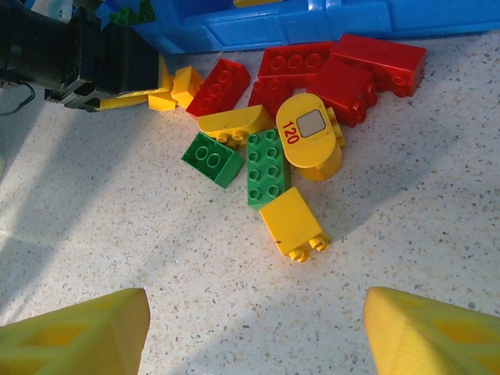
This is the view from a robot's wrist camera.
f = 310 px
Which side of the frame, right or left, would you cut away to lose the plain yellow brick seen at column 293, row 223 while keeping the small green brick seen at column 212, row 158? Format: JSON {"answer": "right"}
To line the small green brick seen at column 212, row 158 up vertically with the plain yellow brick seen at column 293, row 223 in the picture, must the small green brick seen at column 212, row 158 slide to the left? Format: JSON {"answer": "no"}
